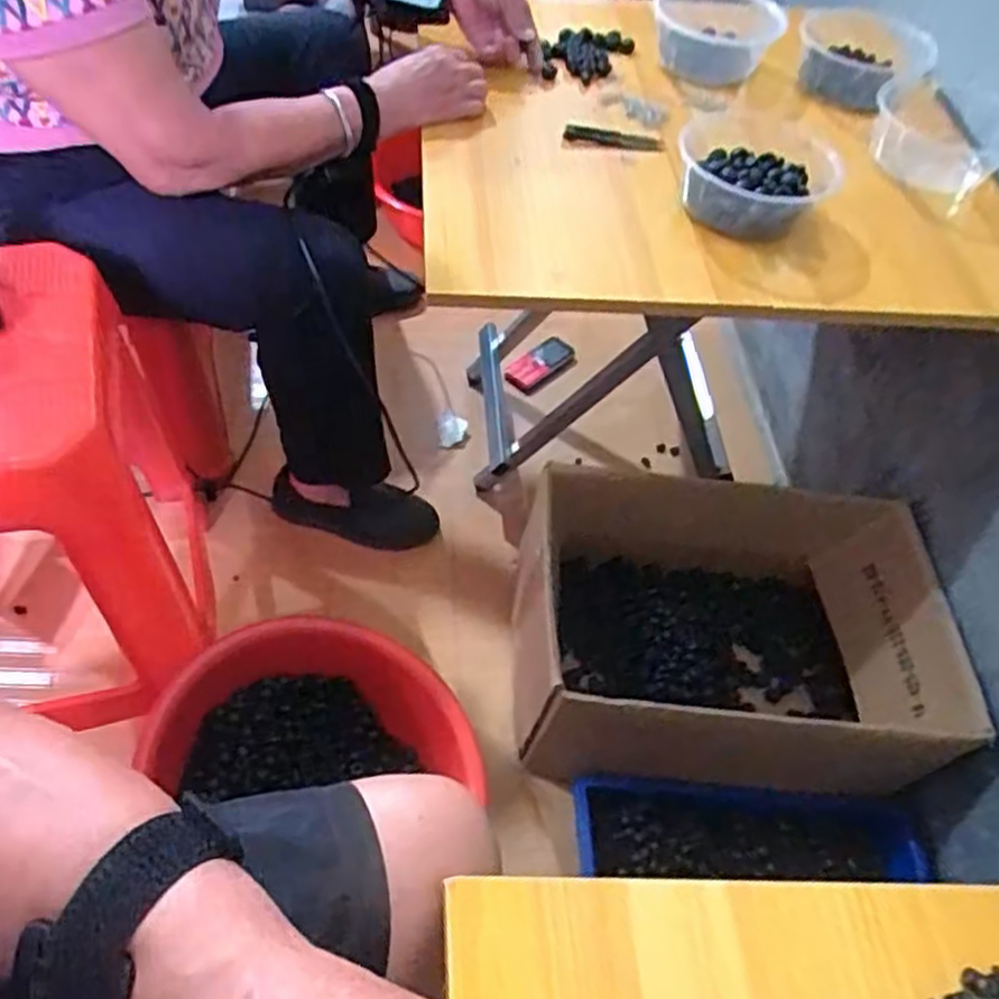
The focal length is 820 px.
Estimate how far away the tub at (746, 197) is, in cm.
79.1
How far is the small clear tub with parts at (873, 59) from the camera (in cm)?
93.2
